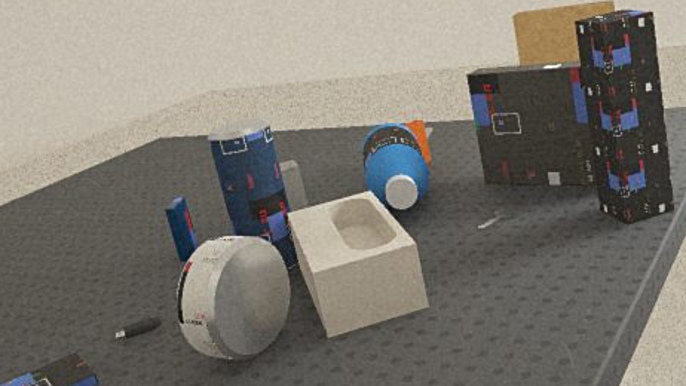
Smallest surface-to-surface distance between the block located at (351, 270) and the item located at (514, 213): 3.2 in
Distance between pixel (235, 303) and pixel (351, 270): 3.2 in
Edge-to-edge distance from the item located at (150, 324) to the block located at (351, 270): 4.7 in
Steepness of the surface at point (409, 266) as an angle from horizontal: 90 degrees
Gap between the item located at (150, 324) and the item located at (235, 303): 3.5 in
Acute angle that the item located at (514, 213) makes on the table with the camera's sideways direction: 37 degrees
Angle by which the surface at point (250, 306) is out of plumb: 0 degrees
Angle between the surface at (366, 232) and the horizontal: 1 degree
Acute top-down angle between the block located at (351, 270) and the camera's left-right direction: 79 degrees
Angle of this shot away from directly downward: 73 degrees
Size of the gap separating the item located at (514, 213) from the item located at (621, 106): 2.7 in
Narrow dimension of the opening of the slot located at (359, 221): 1.5 in
